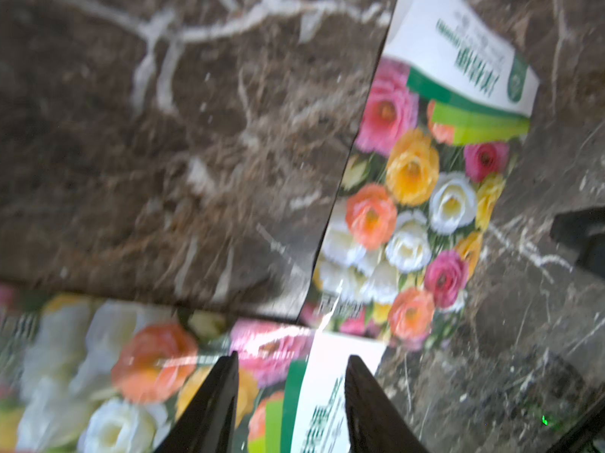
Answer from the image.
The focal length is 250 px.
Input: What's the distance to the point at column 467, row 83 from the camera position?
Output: about 14.3 cm
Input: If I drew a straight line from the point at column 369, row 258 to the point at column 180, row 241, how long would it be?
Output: about 9.3 cm
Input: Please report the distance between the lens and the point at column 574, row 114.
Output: about 18.9 cm
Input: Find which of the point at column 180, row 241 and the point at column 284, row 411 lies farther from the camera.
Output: the point at column 284, row 411
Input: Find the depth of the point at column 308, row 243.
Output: about 12.3 cm
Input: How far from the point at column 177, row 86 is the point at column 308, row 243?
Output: about 8.0 cm
